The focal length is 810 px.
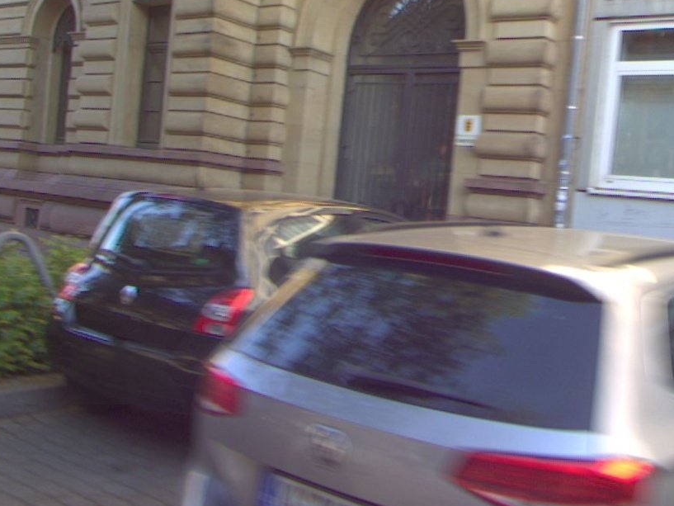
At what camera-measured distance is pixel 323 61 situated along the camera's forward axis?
12.1m

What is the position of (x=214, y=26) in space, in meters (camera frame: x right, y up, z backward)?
(-1.67, 3.05, -11.88)

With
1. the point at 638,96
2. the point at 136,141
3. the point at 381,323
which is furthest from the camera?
the point at 136,141

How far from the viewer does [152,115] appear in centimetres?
1374

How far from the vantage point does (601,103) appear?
9.09 meters

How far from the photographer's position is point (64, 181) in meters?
14.0

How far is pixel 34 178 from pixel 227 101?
5.47 metres

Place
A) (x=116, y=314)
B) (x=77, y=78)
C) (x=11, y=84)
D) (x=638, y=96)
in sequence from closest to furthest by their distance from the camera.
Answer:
(x=116, y=314) → (x=638, y=96) → (x=77, y=78) → (x=11, y=84)

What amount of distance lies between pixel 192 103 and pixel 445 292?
1027 centimetres

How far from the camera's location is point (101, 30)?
13679mm

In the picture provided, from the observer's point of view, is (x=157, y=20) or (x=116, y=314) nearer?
(x=116, y=314)

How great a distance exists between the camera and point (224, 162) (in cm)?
1209

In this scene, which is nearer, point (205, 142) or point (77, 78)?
point (205, 142)

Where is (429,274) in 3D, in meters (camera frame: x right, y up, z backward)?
(0.29, -0.06, -2.48)

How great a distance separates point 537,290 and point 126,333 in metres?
3.06

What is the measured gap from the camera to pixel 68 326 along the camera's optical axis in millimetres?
5163

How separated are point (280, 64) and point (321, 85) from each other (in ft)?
2.08

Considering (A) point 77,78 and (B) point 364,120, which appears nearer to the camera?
(B) point 364,120

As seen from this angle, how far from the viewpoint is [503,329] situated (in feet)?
6.99

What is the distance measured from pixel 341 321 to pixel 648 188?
7230 mm

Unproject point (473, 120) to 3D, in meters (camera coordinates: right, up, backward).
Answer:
(1.70, 1.58, -9.98)

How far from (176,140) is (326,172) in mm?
2147

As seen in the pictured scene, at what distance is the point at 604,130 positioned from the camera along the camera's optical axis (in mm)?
9053
